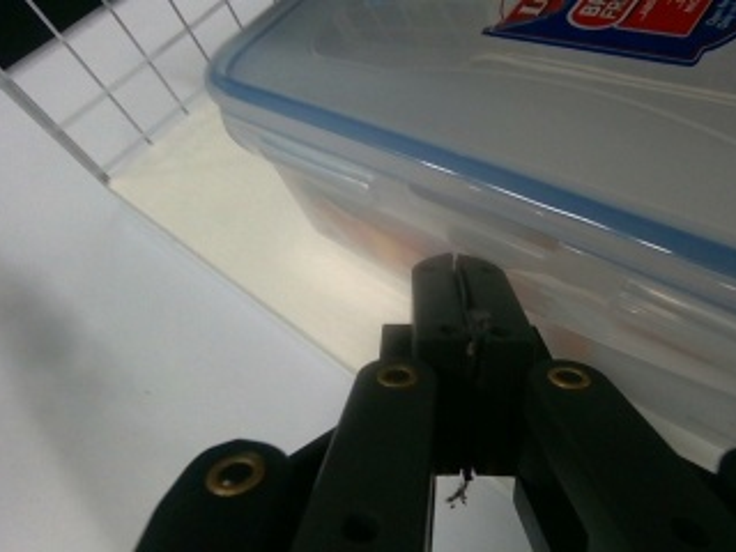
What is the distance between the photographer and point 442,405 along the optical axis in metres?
0.08

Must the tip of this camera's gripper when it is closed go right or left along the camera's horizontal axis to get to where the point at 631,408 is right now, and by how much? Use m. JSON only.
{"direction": "right", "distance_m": 0.018}

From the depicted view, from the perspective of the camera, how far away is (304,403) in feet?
0.54

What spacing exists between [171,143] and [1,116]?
204 millimetres

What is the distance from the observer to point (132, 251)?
0.24 m

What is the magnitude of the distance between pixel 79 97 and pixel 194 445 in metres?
0.29

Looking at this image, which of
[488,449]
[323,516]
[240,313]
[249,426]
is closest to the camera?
[323,516]

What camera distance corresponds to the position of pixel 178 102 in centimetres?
30.2

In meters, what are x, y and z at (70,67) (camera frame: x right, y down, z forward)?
(-0.223, -0.156, 0.389)

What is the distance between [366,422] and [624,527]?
31 mm

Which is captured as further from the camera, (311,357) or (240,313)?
(240,313)

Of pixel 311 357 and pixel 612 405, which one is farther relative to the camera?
pixel 311 357

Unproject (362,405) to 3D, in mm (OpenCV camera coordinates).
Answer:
(-1, 17, 67)

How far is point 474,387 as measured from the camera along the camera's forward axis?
0.08m

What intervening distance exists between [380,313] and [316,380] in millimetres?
33

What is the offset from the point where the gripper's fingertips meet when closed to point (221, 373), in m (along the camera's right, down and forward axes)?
(-0.069, 0.029, 0.071)

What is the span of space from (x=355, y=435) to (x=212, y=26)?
37.6 centimetres

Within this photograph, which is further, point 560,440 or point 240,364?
point 240,364

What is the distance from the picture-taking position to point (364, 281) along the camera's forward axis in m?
0.17

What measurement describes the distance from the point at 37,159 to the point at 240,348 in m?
0.22

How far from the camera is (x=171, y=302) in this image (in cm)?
21.2

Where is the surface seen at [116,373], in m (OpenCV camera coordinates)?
(-0.096, 0.037, 0.198)

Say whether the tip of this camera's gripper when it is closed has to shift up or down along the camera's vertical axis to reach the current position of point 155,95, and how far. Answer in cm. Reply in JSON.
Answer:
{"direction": "up", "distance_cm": 12.0}

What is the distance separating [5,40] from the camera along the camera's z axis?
0.43 m

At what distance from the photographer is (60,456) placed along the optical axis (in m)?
0.18

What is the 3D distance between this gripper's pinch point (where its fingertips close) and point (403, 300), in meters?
0.05

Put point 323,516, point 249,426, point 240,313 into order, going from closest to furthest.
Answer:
point 323,516, point 249,426, point 240,313
